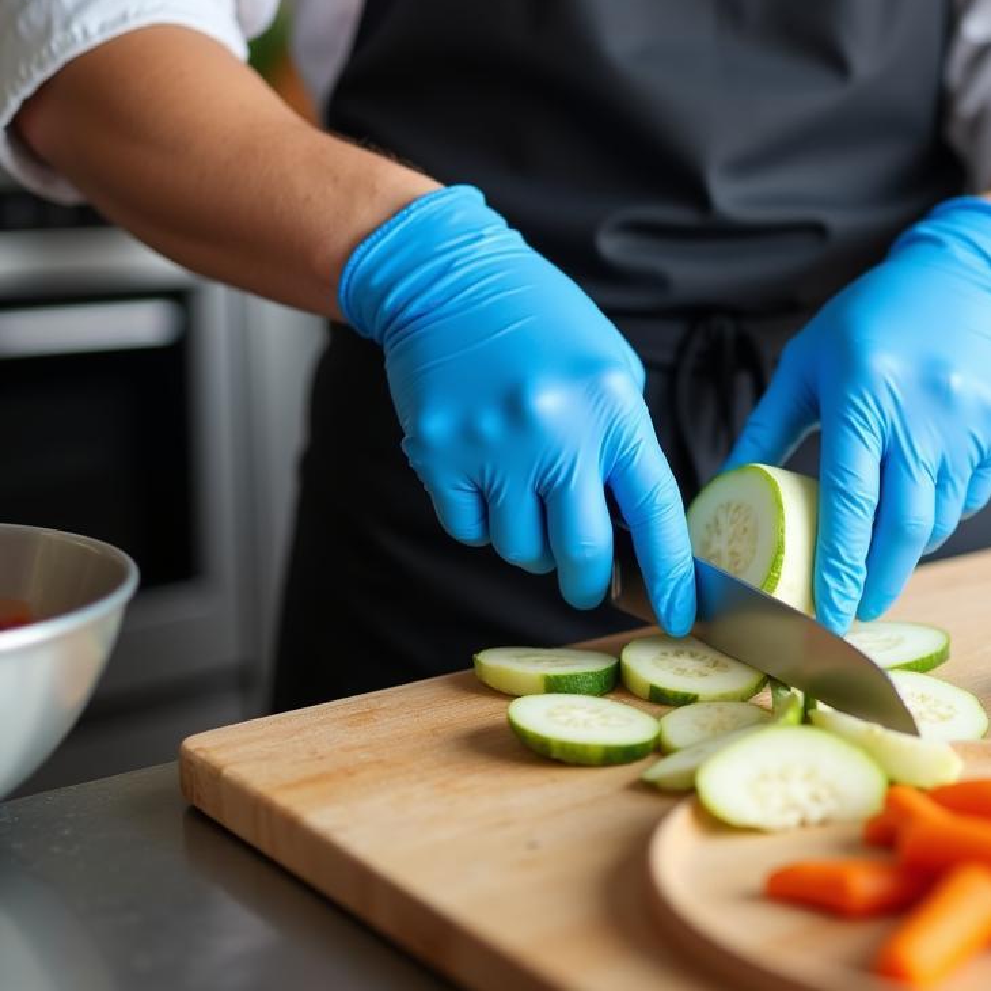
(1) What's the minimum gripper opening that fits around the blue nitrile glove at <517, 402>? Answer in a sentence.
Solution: The real width of the blue nitrile glove at <517, 402> is roughly 4.0 in.
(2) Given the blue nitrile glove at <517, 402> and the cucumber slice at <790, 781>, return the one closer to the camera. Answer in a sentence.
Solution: Out of the blue nitrile glove at <517, 402> and the cucumber slice at <790, 781>, closest to the camera is the cucumber slice.
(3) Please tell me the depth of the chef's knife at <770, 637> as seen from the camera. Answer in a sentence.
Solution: The z-distance from the camera to the chef's knife at <770, 637> is 41.6 in.
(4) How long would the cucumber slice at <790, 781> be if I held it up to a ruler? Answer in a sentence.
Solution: From one end to the other, the cucumber slice at <790, 781> is roughly 2.7 in.
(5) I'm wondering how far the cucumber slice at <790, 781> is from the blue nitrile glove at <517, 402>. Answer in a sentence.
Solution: Measured in 3D, the distance from the blue nitrile glove at <517, 402> to the cucumber slice at <790, 781> is 9.0 in.
